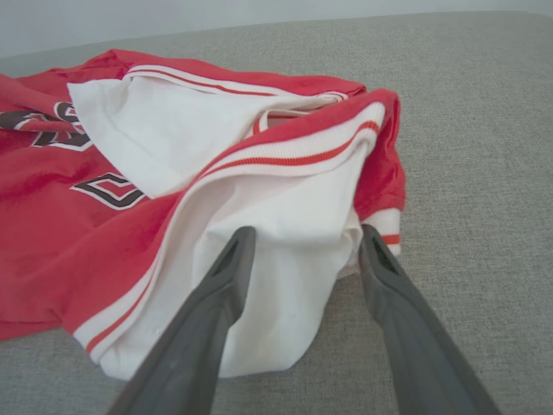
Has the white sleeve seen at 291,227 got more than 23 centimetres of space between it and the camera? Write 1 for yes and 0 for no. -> 0
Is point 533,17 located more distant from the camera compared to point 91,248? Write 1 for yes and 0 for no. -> 1
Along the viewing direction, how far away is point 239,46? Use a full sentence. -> From where the picture was taken, point 239,46 is about 30.3 centimetres away.
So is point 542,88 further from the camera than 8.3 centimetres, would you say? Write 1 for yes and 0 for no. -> 1
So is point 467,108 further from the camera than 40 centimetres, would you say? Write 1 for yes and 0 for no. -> 0
